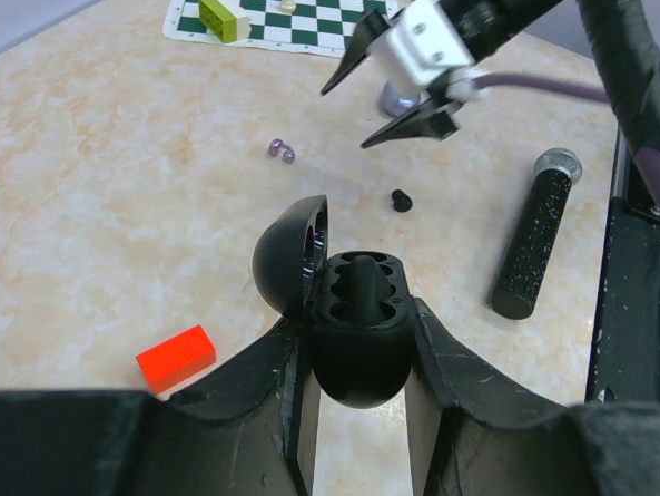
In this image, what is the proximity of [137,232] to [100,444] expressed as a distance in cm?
43.9

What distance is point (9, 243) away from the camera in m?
0.420

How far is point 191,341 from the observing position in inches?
14.24

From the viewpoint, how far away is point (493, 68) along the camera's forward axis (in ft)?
2.284

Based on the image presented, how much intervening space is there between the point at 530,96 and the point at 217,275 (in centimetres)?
51.2

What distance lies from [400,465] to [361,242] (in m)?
0.205

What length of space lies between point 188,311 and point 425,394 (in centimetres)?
34.7

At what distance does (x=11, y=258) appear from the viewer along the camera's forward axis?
0.412 meters

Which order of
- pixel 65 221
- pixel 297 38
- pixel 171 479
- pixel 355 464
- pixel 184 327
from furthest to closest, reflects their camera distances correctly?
pixel 297 38
pixel 65 221
pixel 184 327
pixel 355 464
pixel 171 479

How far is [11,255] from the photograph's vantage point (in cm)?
41.4

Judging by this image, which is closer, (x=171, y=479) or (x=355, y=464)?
(x=171, y=479)

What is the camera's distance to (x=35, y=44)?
0.583 metres

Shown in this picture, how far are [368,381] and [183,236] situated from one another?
375 millimetres

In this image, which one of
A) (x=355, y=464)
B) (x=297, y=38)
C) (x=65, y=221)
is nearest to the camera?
(x=355, y=464)

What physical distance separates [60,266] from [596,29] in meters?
0.437

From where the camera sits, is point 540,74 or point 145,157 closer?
point 145,157

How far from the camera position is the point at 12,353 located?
0.365m

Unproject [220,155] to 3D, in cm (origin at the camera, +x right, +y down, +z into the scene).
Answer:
(-11.4, -9.7, 51.5)

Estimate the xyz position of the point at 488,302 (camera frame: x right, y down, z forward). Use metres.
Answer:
(0.150, 0.052, 0.446)

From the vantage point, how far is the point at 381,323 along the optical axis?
103 millimetres

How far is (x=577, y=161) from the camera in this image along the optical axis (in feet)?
1.696

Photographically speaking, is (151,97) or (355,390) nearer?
(355,390)

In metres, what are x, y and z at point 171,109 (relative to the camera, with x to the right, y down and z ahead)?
(-0.175, -0.154, 0.546)
